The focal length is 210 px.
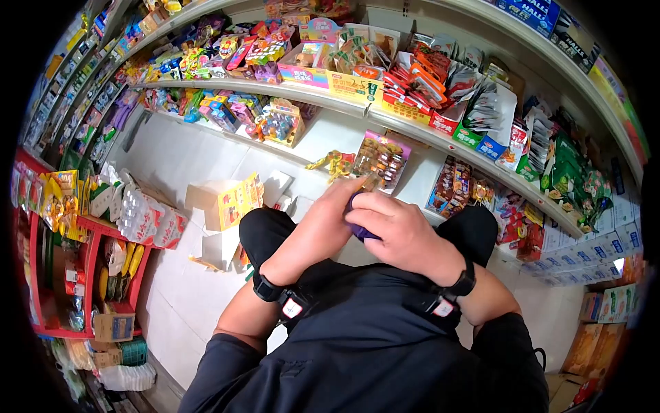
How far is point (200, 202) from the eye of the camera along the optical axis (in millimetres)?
933

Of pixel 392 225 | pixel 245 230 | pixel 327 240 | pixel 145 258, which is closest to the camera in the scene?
pixel 392 225

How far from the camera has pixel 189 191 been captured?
2.858ft

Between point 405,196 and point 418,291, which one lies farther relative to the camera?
point 405,196

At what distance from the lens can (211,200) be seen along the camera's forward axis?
3.239 feet

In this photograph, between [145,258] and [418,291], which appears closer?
[418,291]

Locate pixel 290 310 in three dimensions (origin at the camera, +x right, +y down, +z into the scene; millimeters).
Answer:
(-67, 149, 287)

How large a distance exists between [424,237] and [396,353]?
153mm

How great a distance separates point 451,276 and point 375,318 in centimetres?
12.5

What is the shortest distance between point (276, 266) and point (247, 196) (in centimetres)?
79.9

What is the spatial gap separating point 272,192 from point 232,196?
221mm

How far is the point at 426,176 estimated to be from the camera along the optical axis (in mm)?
865

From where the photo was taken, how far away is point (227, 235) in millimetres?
968

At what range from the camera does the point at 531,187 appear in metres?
0.405

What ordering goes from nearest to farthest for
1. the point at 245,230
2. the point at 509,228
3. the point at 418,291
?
the point at 418,291, the point at 245,230, the point at 509,228

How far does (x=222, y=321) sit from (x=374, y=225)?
300 millimetres

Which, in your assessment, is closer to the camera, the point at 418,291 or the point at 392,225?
the point at 392,225

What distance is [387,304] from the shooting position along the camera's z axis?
0.298 metres

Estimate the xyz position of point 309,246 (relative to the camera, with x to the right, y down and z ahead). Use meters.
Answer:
(-0.034, 0.048, 0.277)

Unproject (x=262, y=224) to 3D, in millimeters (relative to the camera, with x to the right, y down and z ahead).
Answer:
(-183, 35, 516)

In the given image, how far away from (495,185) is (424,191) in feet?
1.232

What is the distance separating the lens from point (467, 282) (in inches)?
9.80

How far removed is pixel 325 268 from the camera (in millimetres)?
542
